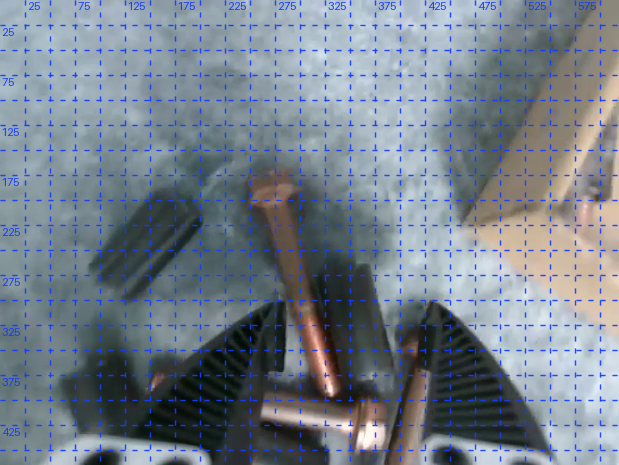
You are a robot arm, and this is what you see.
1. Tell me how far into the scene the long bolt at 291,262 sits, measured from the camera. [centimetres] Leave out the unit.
14.6
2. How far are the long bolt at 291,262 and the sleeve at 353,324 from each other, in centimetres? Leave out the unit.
2.9
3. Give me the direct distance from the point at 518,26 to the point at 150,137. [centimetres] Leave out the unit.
15.3
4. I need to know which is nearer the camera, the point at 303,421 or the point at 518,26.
point at 303,421
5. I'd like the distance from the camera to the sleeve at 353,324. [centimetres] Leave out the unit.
14.1
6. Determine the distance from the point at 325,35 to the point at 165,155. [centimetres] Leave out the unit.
7.6
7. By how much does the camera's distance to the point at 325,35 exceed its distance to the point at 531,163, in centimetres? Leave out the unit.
3.1
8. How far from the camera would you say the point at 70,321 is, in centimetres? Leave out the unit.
14.2
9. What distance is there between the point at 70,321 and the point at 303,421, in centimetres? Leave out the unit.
8.2
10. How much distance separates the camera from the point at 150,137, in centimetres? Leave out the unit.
15.3
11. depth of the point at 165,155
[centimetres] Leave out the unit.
15.3
